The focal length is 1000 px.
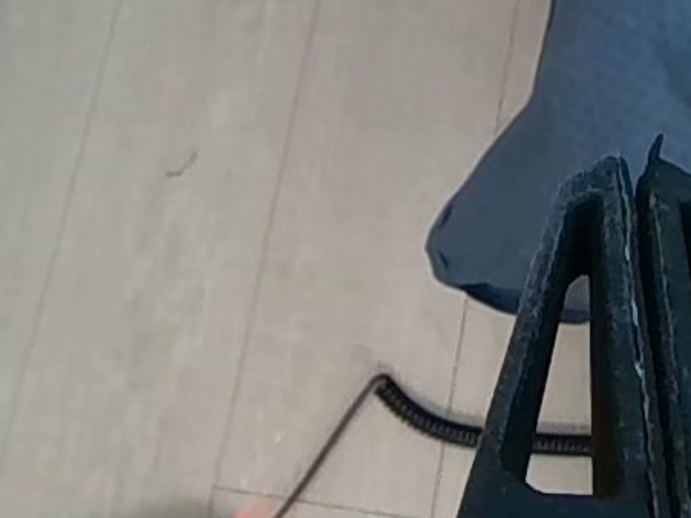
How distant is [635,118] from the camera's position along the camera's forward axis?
1.197 ft

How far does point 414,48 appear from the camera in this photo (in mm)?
812

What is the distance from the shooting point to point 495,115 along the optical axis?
81.5 cm

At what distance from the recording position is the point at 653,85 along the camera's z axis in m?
0.355

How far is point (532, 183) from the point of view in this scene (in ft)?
1.440
